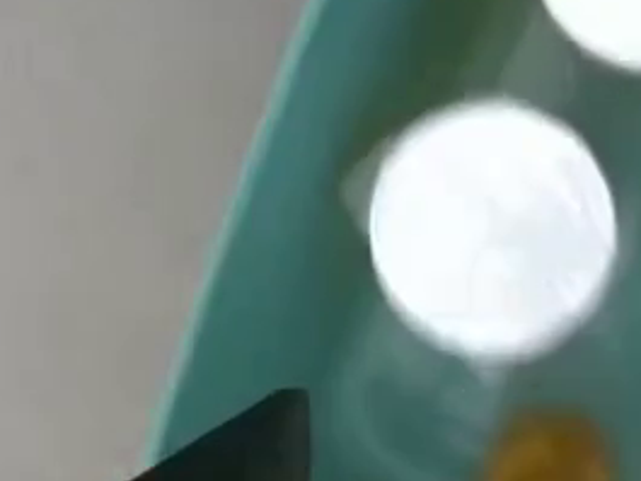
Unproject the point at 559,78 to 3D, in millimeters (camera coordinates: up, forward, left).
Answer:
(39, 187, -58)

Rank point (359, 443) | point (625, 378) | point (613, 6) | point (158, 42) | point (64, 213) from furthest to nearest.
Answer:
point (64, 213)
point (158, 42)
point (359, 443)
point (625, 378)
point (613, 6)

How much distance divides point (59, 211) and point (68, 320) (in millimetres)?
172

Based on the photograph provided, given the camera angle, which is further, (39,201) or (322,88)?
(39,201)

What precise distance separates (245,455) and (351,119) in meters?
0.08

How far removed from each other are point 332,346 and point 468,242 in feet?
0.26

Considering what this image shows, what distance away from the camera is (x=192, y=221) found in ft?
3.89

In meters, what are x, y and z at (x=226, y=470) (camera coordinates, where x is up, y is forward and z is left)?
(-0.023, 0.080, 0.009)

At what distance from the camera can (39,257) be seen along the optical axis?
1290 mm

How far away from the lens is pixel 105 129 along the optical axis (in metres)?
1.21

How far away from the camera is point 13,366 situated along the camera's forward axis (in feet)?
4.42

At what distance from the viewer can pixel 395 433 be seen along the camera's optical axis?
21.7 centimetres

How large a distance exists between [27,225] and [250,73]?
0.45m

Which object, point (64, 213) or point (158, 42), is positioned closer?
point (158, 42)

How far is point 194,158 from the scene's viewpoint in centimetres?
116.6

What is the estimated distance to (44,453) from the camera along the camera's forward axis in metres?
1.36

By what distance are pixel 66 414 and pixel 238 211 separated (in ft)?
4.24

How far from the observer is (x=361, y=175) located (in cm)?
16.8

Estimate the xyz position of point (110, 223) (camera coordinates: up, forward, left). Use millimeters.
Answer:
(23, 1234, 309)

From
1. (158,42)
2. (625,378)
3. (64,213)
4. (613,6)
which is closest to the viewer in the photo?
(613,6)

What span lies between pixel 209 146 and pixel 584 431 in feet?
3.27

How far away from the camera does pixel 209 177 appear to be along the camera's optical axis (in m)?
1.16

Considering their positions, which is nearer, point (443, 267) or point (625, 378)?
point (443, 267)
